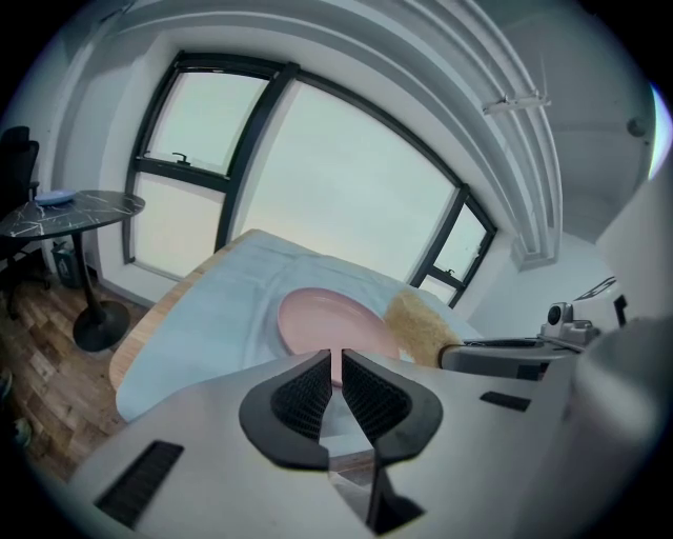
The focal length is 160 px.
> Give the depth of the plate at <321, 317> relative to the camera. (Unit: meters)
Close to 0.338 meters.
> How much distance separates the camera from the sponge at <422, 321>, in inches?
5.2 inches.
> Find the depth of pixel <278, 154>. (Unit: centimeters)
That's 84.6 centimeters.
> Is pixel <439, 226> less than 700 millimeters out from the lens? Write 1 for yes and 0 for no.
0
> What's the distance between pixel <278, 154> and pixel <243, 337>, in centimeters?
The distance is about 108.0 centimeters.
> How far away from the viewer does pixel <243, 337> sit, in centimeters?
Maybe 21.0 centimeters.
